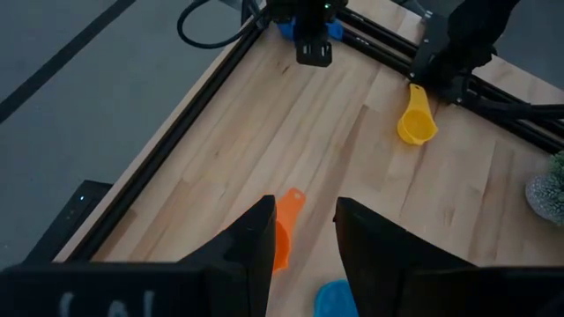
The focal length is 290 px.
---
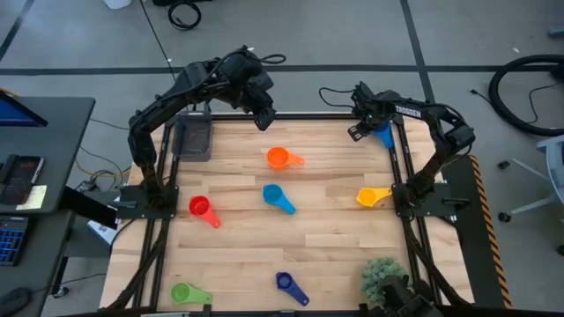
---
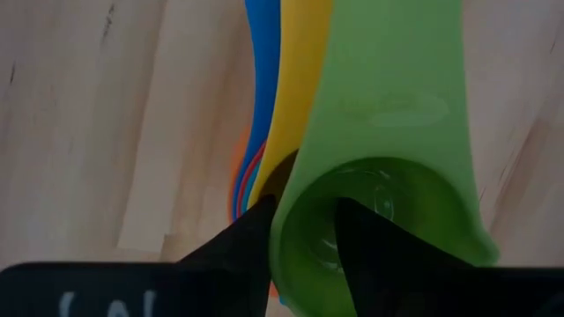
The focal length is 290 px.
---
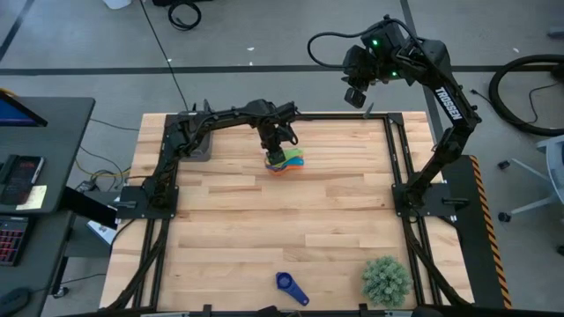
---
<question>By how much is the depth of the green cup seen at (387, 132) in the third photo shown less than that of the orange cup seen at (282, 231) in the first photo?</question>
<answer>312 millimetres.</answer>
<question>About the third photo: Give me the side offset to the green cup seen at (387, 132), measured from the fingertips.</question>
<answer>Right 19 millimetres.</answer>
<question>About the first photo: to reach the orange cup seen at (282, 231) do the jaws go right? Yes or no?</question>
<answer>No.</answer>
